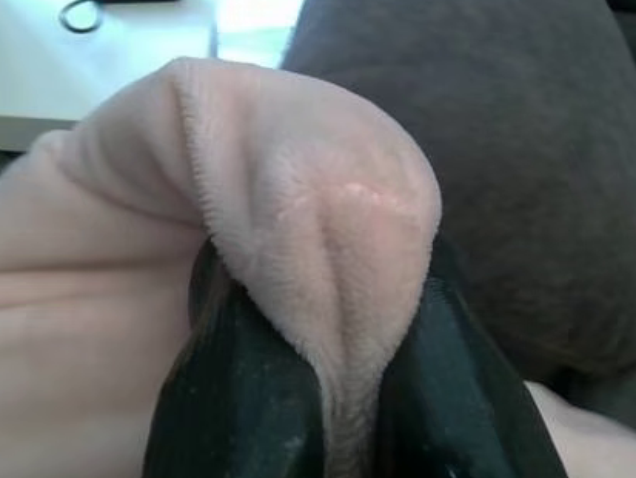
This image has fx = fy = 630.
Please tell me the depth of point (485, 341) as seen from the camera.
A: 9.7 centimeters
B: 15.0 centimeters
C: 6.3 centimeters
C
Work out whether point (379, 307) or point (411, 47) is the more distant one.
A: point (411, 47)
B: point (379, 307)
A
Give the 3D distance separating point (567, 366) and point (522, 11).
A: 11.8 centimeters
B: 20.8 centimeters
B
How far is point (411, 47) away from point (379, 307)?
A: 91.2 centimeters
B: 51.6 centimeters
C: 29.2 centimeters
C
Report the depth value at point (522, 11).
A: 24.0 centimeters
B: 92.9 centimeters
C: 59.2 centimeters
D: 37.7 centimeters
D
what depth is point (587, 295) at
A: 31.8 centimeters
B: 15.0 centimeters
A
